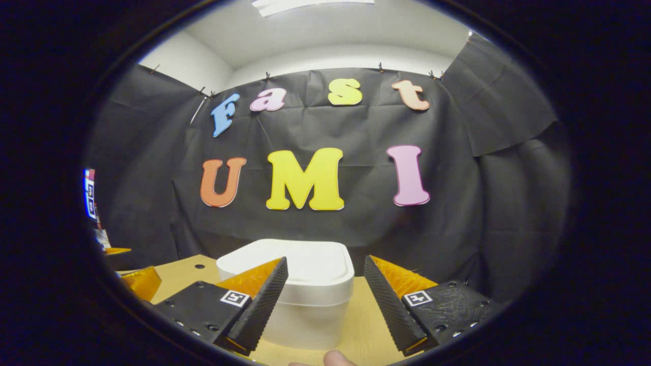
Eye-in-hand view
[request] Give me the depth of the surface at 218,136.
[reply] 81.3 centimetres from the camera.
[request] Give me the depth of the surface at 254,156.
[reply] 77.4 centimetres from the camera.
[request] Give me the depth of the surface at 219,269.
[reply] 17.3 centimetres from the camera.
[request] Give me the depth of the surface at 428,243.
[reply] 60.7 centimetres from the camera.
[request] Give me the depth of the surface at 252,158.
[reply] 77.4 centimetres from the camera.
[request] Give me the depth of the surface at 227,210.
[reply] 73.2 centimetres from the camera.
